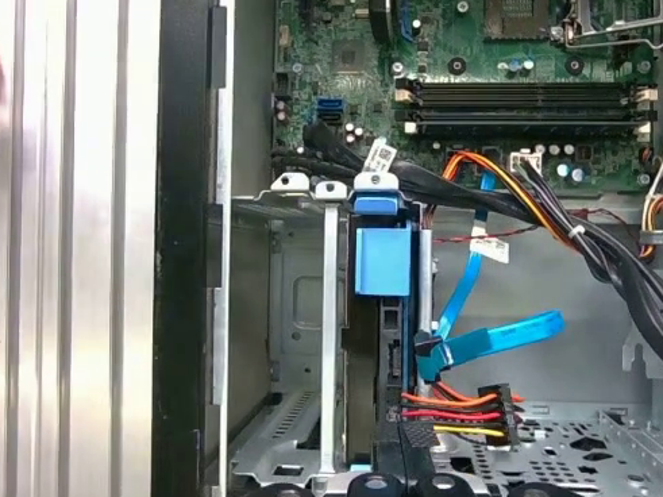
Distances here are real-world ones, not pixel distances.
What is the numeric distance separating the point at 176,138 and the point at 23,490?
1.114ft

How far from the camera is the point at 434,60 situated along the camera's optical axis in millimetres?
344

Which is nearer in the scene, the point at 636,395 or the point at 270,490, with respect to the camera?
the point at 270,490

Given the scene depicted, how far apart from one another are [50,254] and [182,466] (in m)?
0.261

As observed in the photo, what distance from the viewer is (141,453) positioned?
0.392 meters

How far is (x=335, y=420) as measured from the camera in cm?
21.6

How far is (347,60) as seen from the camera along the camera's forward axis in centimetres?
35.1

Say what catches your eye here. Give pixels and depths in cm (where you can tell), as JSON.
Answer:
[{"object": "red-yellow-black power plug", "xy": [457, 415], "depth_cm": 20.9}, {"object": "blue data cable", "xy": [497, 341]}]

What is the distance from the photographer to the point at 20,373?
15.91 inches

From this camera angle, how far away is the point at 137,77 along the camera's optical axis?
1.293ft

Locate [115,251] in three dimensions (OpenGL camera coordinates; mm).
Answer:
(-155, -2, -395)

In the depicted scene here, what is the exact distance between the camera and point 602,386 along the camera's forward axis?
0.346 m

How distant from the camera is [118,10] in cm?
39.6

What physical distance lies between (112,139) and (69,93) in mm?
49

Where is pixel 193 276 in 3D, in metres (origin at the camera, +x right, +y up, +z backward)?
(-0.051, -0.010, -0.202)

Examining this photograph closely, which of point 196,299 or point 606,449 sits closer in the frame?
point 196,299

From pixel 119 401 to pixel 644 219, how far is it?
0.375m

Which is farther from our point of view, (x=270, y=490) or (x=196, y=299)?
(x=196, y=299)
